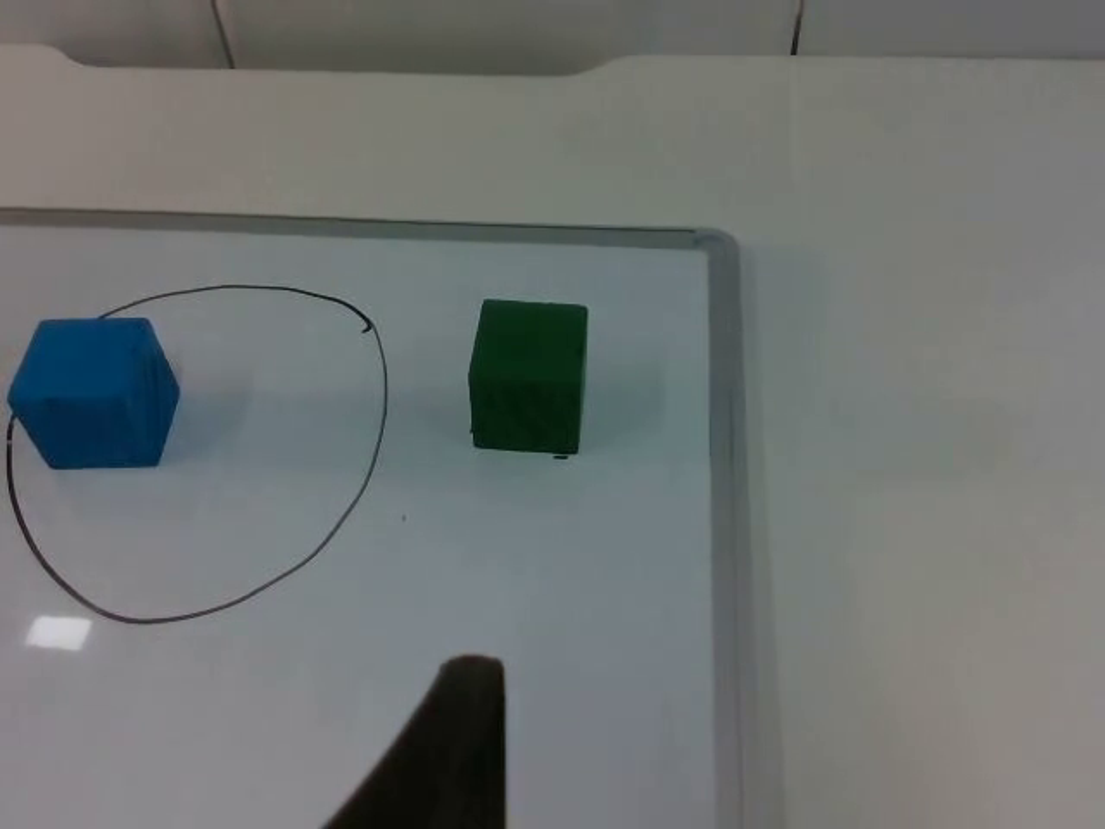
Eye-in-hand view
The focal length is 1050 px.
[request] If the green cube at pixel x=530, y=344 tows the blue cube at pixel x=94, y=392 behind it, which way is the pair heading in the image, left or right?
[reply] right
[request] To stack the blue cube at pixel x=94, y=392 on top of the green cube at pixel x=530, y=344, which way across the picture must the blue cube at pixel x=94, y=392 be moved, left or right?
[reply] right
